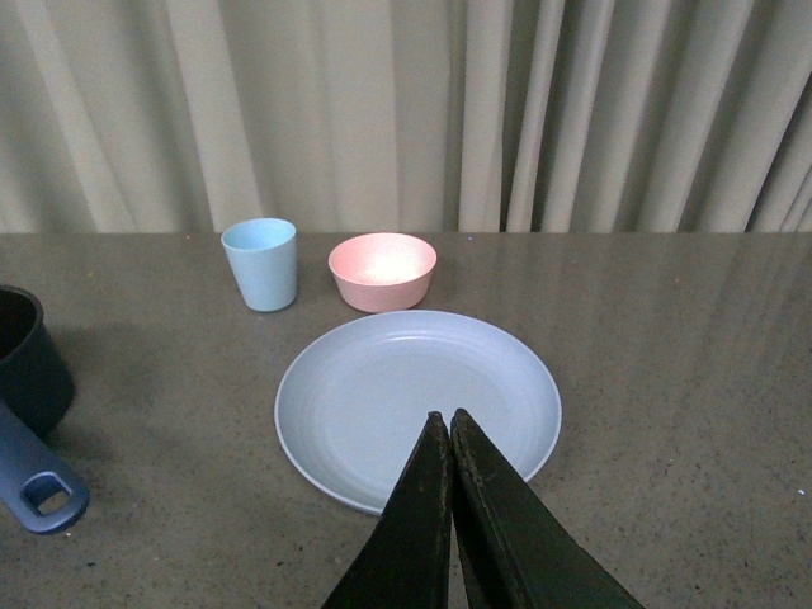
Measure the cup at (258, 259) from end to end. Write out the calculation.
Real span ≈ 10.5 cm
Endpoints: (258, 218), (258, 311)
Span in the image = 311 - 218 = 93 px
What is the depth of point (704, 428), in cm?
41.0
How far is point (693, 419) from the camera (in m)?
0.42
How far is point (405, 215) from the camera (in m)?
0.71
